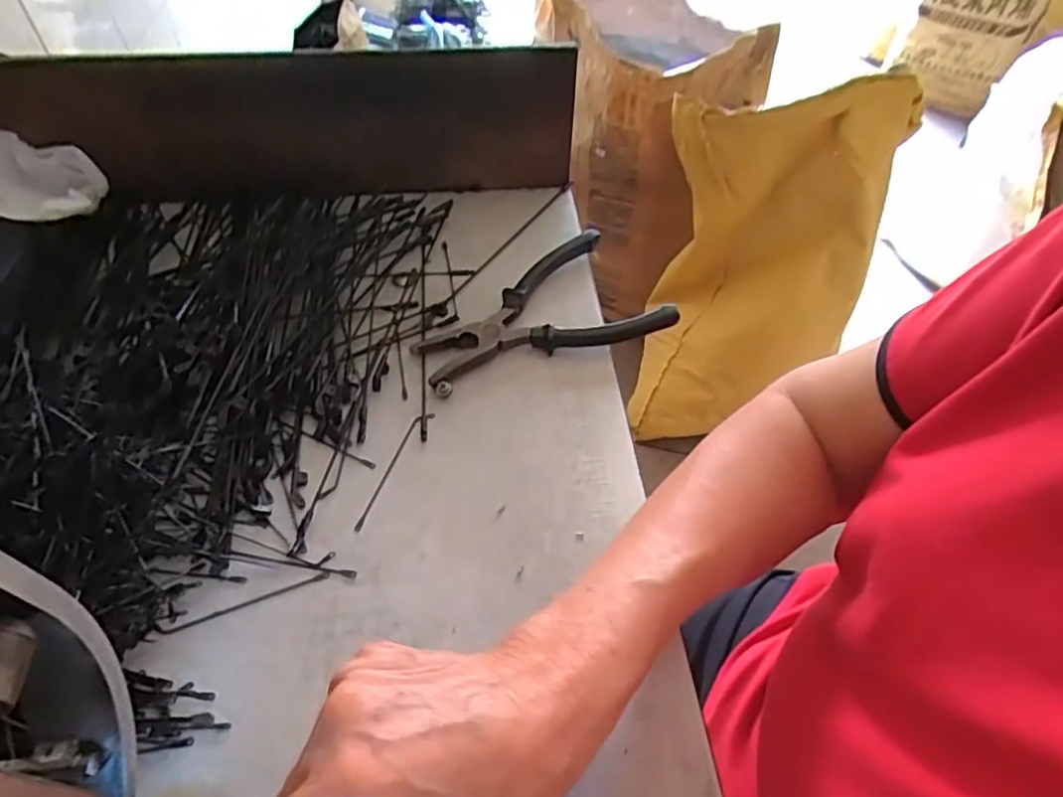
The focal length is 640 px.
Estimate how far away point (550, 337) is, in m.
0.439
